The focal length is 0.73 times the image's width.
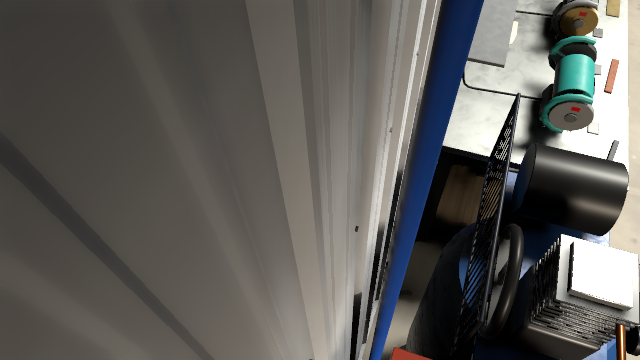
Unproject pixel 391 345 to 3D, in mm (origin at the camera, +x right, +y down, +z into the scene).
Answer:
(355, 822, 2336)

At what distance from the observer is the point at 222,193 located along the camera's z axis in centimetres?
22.6

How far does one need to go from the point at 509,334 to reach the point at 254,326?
0.970 meters

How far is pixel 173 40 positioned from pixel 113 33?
1.03 inches

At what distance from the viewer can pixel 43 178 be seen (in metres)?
0.122

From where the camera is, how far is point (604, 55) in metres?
2.140

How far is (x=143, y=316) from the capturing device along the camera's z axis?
7.28 inches

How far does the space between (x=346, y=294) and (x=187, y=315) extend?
72.5 centimetres

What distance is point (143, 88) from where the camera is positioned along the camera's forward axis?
0.152 m

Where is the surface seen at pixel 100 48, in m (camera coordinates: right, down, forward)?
(-0.060, -0.036, 0.129)

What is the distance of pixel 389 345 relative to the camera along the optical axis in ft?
7.666

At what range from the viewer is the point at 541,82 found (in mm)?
2062

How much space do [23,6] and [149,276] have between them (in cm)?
11.2

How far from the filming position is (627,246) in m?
2.582

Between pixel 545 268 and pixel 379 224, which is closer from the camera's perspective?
pixel 545 268

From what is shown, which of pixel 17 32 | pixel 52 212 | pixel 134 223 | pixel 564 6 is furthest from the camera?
pixel 564 6

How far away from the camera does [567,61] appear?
1842mm

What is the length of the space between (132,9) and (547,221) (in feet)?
4.248

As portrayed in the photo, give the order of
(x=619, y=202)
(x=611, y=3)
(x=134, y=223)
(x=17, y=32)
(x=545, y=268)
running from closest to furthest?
(x=17, y=32) < (x=134, y=223) < (x=545, y=268) < (x=619, y=202) < (x=611, y=3)

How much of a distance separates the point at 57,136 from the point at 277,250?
0.247 m

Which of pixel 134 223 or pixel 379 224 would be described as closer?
pixel 134 223

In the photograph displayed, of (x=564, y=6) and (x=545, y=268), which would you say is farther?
(x=564, y=6)

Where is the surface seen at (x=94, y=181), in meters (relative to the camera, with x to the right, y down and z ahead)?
(-0.068, 0.000, 0.141)
